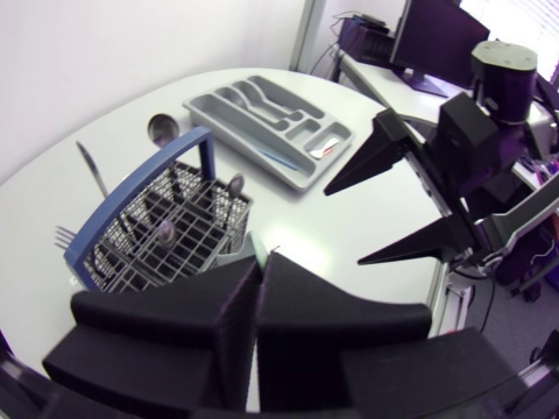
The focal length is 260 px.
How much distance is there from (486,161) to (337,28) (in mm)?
1574

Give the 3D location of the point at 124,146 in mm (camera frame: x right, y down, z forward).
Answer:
(-356, -140, 516)

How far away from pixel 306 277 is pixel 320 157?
0.56m

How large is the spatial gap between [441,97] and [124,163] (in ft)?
5.09

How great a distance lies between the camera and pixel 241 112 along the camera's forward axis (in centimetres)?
58.3

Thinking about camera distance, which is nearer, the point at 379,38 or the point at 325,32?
the point at 379,38

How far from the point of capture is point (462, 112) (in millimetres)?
137

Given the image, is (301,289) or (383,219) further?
(383,219)

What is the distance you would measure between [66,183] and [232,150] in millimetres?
383

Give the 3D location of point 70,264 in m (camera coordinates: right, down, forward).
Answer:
(-0.163, 0.047, 0.156)

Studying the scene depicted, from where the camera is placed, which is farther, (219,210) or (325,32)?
(325,32)

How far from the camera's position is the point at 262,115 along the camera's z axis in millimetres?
639

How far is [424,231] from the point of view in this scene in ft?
0.57

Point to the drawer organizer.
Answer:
[214, 113]

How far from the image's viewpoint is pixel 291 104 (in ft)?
2.32

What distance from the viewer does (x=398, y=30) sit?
89.8 centimetres

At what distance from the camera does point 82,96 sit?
486mm

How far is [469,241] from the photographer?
0.526 ft
